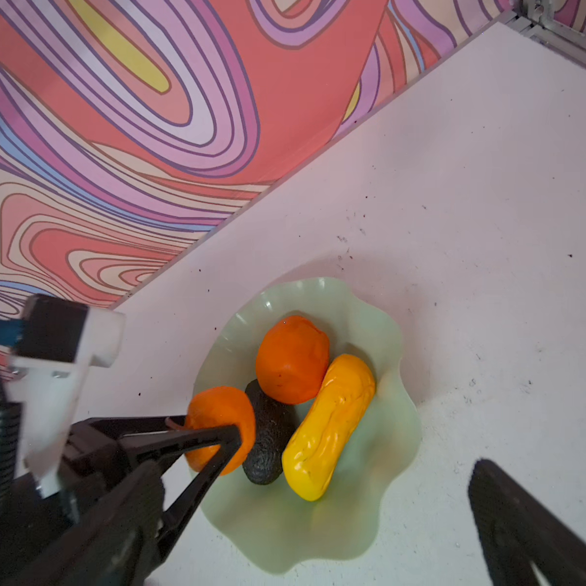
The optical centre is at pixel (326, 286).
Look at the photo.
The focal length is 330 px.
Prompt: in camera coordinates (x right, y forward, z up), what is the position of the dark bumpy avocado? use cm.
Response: (-3.4, 31.0, -11.2)

